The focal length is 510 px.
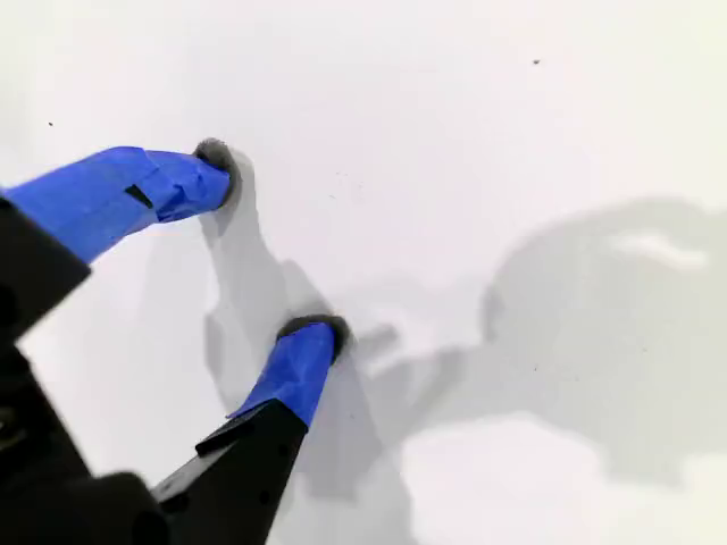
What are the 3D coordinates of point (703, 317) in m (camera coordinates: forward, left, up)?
(0.103, -0.067, -0.009)

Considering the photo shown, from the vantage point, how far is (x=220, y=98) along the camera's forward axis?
0.135m

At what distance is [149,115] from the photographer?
0.147 m

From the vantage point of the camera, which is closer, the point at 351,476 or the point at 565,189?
the point at 565,189

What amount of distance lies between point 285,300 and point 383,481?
0.060 m

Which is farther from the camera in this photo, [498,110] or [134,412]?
[134,412]

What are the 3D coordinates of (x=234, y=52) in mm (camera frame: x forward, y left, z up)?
(130, 34, 55)

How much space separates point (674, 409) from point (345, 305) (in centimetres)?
7.9

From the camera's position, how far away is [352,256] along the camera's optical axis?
13.2 cm

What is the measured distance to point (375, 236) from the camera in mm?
128

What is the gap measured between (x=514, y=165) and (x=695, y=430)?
6.9 centimetres

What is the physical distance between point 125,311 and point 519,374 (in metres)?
0.130

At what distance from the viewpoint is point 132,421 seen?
18.8 centimetres

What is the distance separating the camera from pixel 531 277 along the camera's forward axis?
0.377ft

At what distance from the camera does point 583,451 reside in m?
0.121

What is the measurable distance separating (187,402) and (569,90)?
147 millimetres

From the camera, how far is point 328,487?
0.519ft

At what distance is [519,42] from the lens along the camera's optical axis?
10.3 cm

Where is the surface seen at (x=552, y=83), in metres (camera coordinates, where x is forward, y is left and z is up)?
(0.103, -0.037, 0.038)

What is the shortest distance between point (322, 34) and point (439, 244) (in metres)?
0.056
